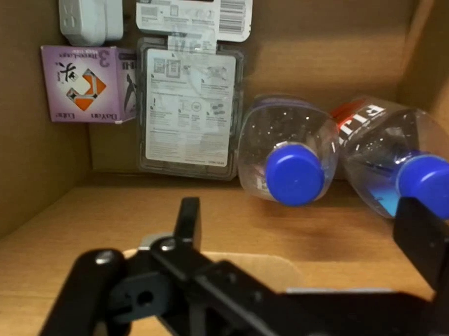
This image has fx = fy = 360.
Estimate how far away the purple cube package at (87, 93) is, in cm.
28.7
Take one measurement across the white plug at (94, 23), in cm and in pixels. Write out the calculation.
True size ≈ 5.6 cm
Endpoints: (59, 23), (123, 23)
Size in pixels = 123 − 59 = 64 px
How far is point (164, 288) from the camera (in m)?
0.114
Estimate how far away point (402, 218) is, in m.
0.155
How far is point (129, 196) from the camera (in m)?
0.325
